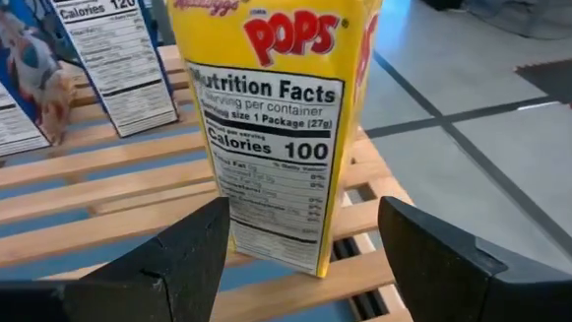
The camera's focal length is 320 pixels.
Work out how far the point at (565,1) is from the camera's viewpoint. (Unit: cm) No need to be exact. I'd say 254 centimeters.
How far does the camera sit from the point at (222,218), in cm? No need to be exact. The point at (222,218) sits about 9 centimeters away.
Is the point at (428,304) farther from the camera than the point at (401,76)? no
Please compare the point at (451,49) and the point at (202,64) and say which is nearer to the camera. It's the point at (202,64).
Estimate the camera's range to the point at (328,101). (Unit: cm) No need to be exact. 7 centimeters, roughly.
